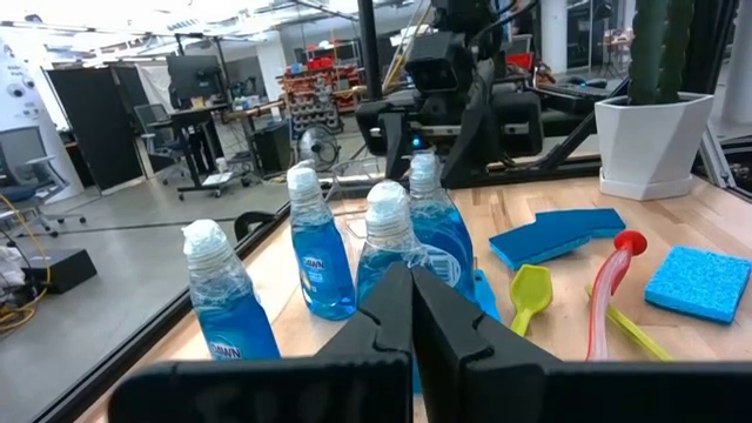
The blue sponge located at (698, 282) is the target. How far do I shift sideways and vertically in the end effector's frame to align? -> It's 27.6 cm to the right and 11.6 cm down.
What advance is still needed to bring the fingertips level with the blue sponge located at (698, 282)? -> About 20.2 cm along the axis.
